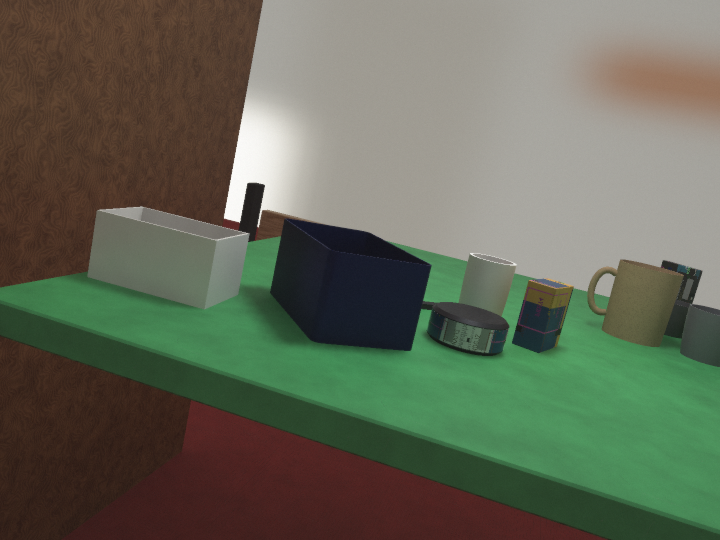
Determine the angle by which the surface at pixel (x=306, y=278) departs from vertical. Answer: 0 deg
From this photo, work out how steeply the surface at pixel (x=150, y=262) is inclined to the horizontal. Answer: 90 deg
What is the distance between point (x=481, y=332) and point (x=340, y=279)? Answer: 171mm
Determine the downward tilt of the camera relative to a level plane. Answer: 10 deg
